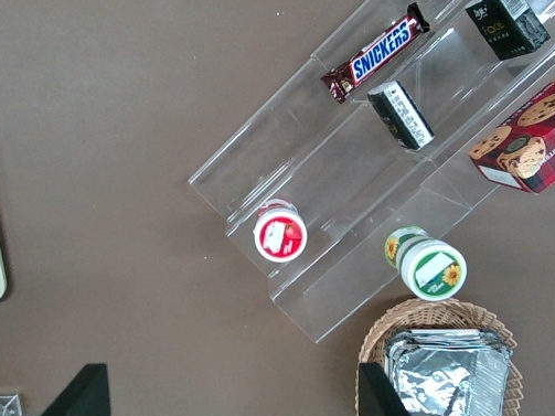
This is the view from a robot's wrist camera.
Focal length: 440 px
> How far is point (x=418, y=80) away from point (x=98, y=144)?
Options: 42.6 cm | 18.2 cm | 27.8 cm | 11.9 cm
42.6 cm
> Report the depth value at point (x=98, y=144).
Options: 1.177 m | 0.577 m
0.577 m
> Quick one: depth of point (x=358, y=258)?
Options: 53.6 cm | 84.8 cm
53.6 cm
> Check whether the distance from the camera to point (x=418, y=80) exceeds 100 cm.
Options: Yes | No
No
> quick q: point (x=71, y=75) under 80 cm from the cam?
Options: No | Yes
Yes
